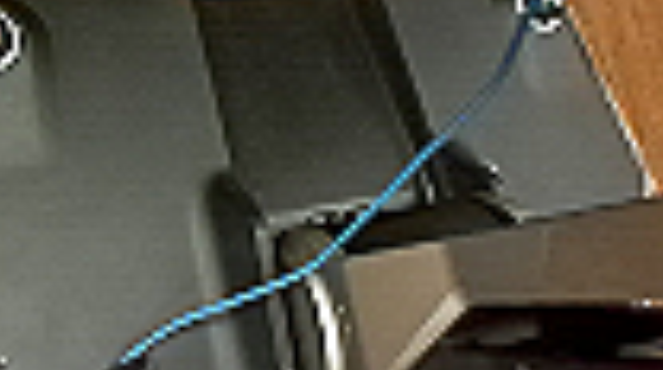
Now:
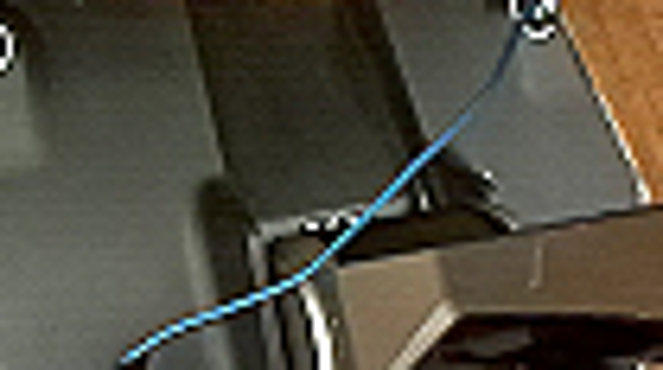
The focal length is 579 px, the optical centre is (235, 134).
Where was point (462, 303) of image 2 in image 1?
on the gripper
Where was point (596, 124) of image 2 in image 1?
on the gripper
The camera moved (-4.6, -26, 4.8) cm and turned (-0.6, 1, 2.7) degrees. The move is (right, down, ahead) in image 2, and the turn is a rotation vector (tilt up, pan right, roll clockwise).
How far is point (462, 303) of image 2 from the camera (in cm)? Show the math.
Same point in image 1: it moves with the camera, so can't triangulate
Estimated depth ≈ 26.6 cm
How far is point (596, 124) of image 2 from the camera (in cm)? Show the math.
Same point in image 1: it moves with the camera, so can't triangulate
Estimated depth ≈ 59.1 cm
